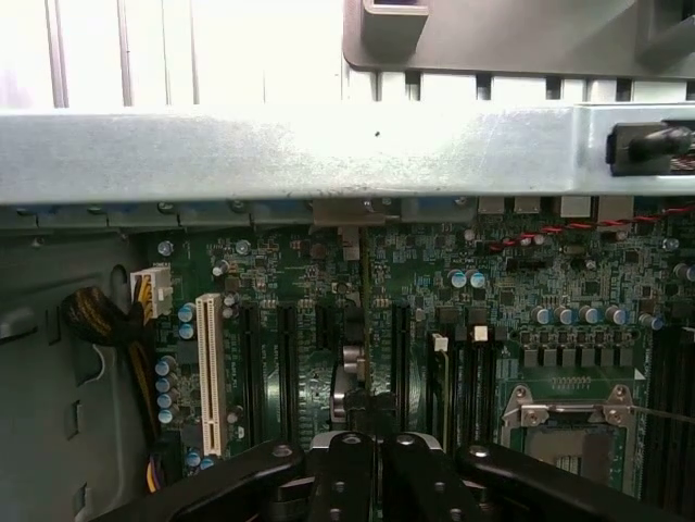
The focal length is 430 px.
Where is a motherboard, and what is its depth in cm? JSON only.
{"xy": [507, 328], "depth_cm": 23.2}
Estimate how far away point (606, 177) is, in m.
0.078
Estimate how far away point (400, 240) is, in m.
0.228
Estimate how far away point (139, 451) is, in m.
0.230
